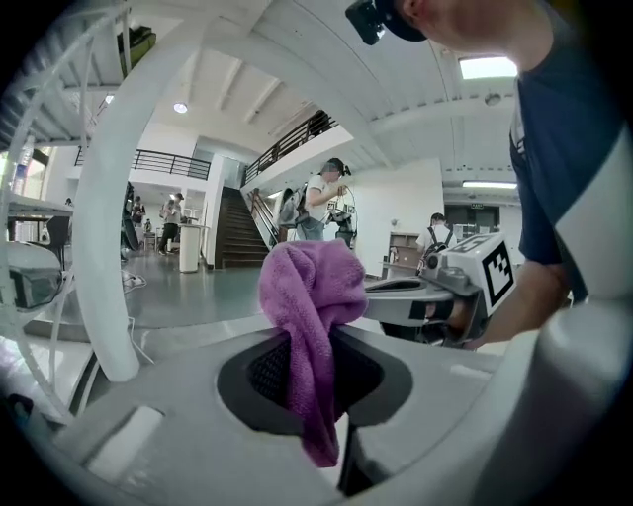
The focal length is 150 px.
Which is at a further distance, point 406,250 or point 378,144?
point 406,250

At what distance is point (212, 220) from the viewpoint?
2.266 m

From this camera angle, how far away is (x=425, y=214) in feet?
7.744

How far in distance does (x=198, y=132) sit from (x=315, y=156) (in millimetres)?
5656

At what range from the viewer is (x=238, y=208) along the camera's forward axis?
460.5cm

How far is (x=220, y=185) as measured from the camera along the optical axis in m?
2.244

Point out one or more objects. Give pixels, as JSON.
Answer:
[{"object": "cloth", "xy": [312, 296]}]

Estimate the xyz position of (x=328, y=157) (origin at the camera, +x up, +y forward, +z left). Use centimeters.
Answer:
(183.4, 263.4, -29.3)

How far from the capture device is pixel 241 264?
9.651 ft

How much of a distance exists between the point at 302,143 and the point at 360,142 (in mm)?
1840

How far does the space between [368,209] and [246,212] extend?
148.55 inches

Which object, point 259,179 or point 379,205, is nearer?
point 379,205

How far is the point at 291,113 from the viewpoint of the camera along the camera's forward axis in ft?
15.571

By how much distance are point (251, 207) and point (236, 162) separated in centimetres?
420.1

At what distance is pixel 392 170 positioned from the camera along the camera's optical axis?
2.775 meters

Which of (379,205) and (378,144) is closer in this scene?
(378,144)

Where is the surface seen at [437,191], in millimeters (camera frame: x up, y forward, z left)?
(1117, 2199, -2303)

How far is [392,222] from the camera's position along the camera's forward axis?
2.729m
